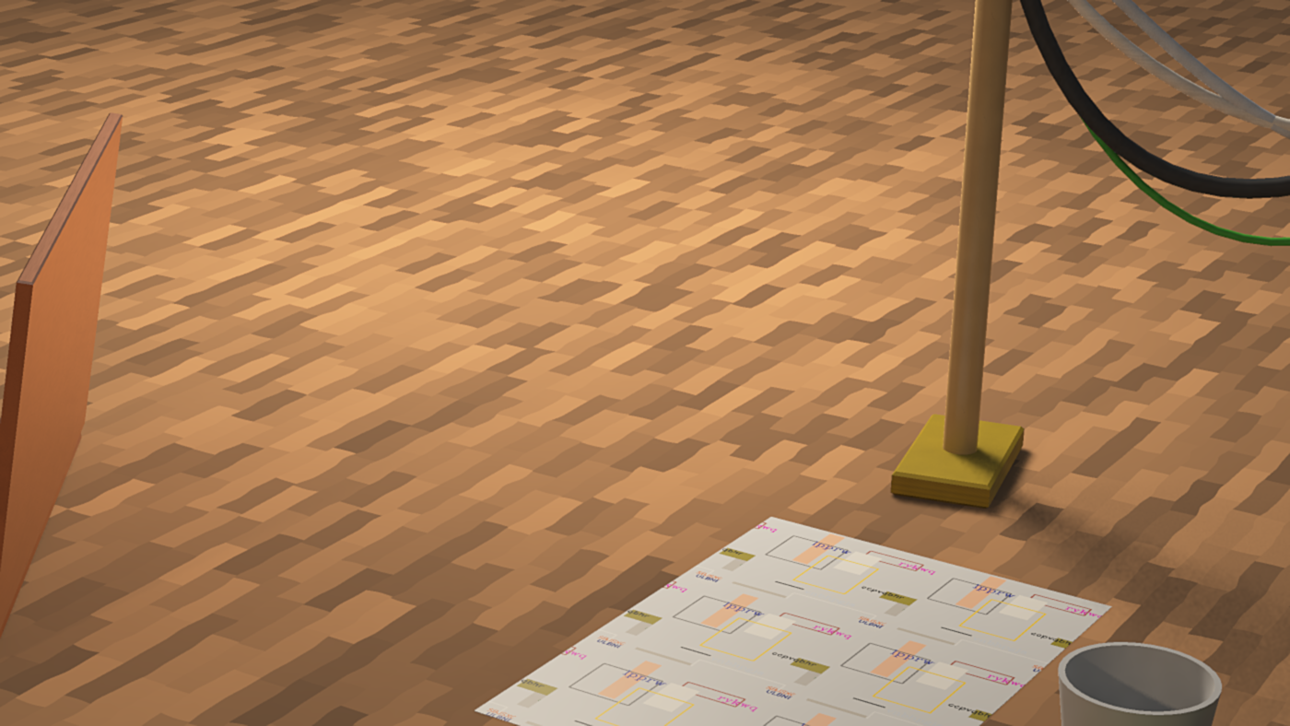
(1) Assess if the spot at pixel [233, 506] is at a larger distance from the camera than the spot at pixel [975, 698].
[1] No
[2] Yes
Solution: 2
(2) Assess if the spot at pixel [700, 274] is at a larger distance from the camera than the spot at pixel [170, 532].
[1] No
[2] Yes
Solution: 2
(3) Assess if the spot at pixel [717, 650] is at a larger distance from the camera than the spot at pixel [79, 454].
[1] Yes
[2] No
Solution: 2
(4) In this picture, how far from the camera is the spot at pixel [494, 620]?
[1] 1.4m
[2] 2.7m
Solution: 1
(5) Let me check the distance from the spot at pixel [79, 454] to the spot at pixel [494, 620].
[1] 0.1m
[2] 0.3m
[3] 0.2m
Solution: 2
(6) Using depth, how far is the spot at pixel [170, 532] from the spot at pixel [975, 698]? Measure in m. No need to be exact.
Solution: 0.5m
